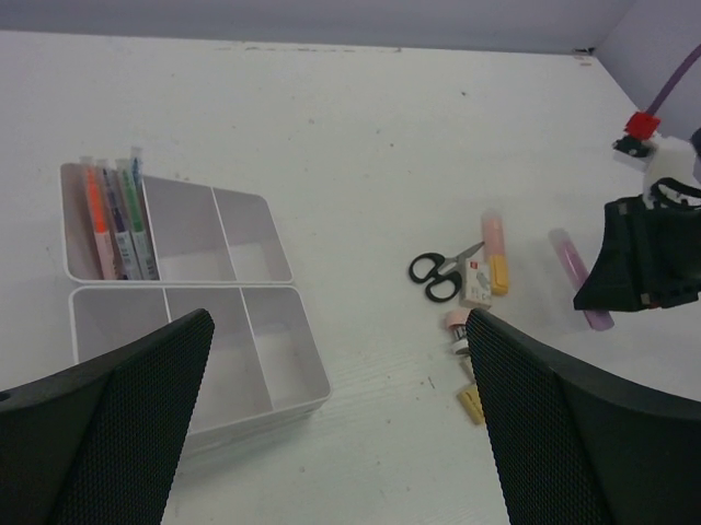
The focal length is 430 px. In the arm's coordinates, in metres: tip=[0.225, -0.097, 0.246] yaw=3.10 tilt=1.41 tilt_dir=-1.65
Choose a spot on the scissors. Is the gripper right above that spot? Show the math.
Scissors: at (441, 263)
Spot straight below the gripper: (271, 449)
Error right in the picture ≈ 0.168 m
Error up in the picture ≈ 0.200 m
Picture right, in the arm's axes = (cos(yaw), sin(yaw)) = (cos(3.10), sin(3.10)) = (-0.999, 0.042)
Picture up, in the arm's axes = (-sin(yaw), cos(yaw)) = (-0.042, -0.999)
Move = error right × picture right + error up × picture up = 0.168 × (-0.999, 0.042) + 0.200 × (-0.042, -0.999) = (-0.176, -0.193) m
New position = tip + move = (0.225, -0.097) + (-0.176, -0.193) = (0.049, -0.290) m
Distance to move = √((-0.176)² + (-0.193)²) = 0.261 m
Lined up (within 0.02 m)? 0.261 ≥ 0.02, so no
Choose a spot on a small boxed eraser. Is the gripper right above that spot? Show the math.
Small boxed eraser: at (475, 294)
Spot straight below the gripper: (271, 449)
Error right in the picture ≈ 0.197 m
Error up in the picture ≈ 0.157 m
Picture right, in the arm's axes = (cos(yaw), sin(yaw)) = (cos(3.10), sin(3.10)) = (-0.999, 0.042)
Picture up, in the arm's axes = (-sin(yaw), cos(yaw)) = (-0.042, -0.999)
Move = error right × picture right + error up × picture up = 0.197 × (-0.999, 0.042) + 0.157 × (-0.042, -0.999) = (-0.203, -0.149) m
New position = tip + move = (0.225, -0.097) + (-0.203, -0.149) = (0.022, -0.246) m
Distance to move = √((-0.203)² + (-0.149)²) = 0.252 m
Lined up (within 0.02 m)? 0.252 ≥ 0.02, so no
